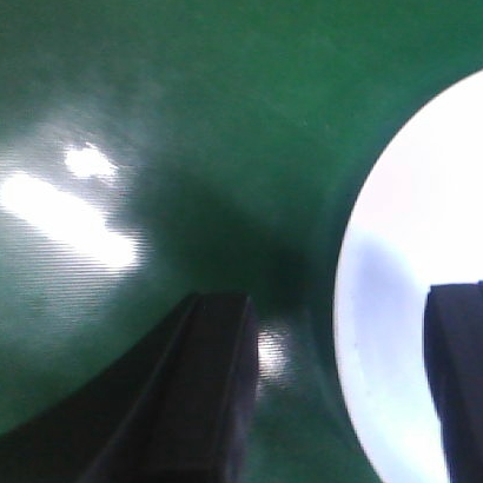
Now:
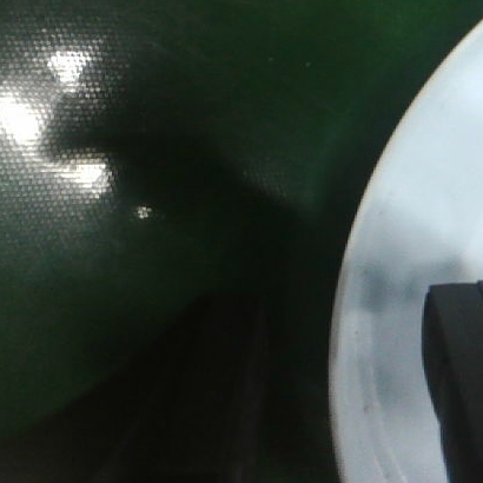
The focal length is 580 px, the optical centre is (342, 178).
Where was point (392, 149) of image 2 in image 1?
[378, 178]
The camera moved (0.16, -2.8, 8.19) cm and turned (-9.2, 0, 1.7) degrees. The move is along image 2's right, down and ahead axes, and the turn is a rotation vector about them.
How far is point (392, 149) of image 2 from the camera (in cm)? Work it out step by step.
Same point in image 1: (378, 178)
Lens distortion: small
Corrected for the turn = (378, 178) rotated by (9.2, 0, -1.7) degrees = (377, 83)
Disparity in y = 83 - 149 = -66 px
Pixels from centre = 83 - 178 = -95 px
Depth = (focal length * move down - pixels from centre * move ahead) / disparity = (580 * (-2.8) - (-95) * 8.19) / (-66) = (-1624 - (-778.05)) / (-66) = -845.95 / (-66) = 12.8 cm
